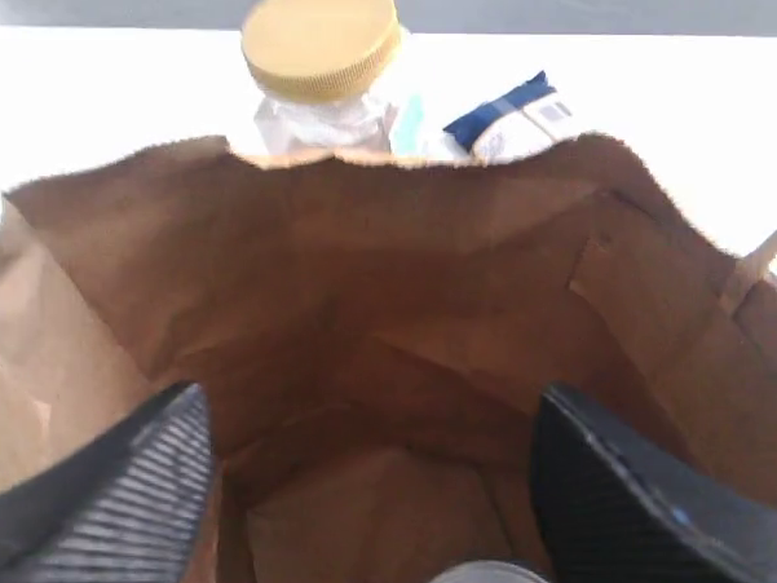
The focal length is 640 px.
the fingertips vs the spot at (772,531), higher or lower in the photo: Higher.
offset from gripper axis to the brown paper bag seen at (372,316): 0.5 cm right and 3.4 cm down.
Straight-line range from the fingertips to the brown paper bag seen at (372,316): 15.2 cm.
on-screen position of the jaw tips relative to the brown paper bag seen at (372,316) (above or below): Below.
